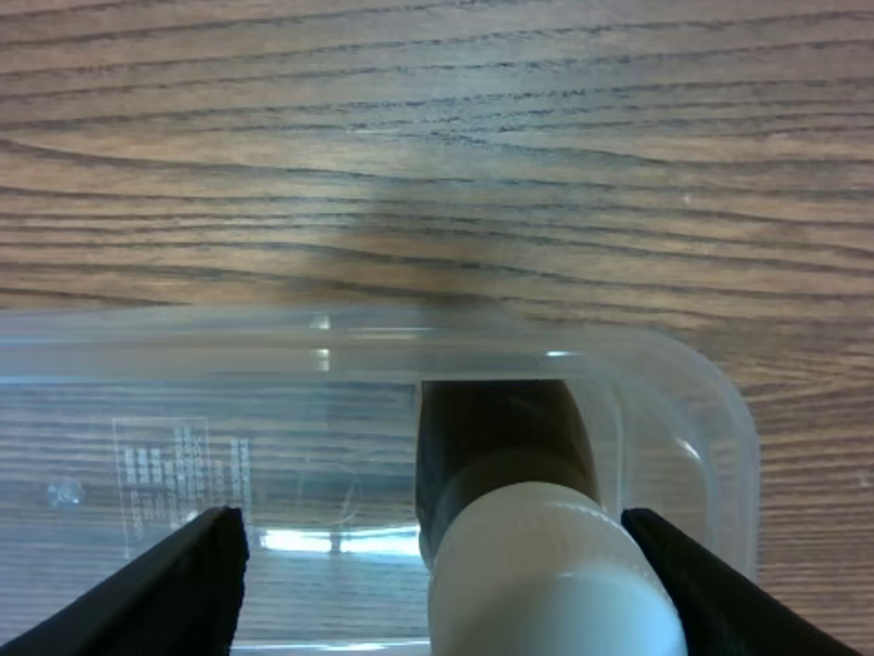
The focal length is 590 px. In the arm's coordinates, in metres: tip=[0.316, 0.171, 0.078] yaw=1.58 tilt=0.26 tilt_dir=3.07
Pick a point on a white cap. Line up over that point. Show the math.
White cap: pixel (545, 584)
Spot straight below the gripper: (415, 393)
Gap right in the image ≈ 0.014 m
Gap up in the image ≈ 0.010 m, after correcting for the viewing angle (in raw pixels, the point is below the landing spot)
Image right, in the arm's axes = (cos(yaw), sin(yaw)) = (cos(1.58), sin(1.58)) = (-0.009, 1.000)
Image up, in the arm's axes = (-sin(yaw), cos(yaw)) = (-1.000, -0.009)
Move = gap right * image right + gap up * image up = 0.014 * (-0.009, 1.000) + 0.010 * (-1.000, -0.009) = (-0.010, 0.014) m
Target = tip + move = (0.316, 0.171) + (-0.010, 0.014) = (0.306, 0.185) m
Distance to move = sqrt((-0.010)^2 + 0.014^2) = 0.017 m
Lined up before moving (within 0.02 m)? 0.017 < 0.02, so yes
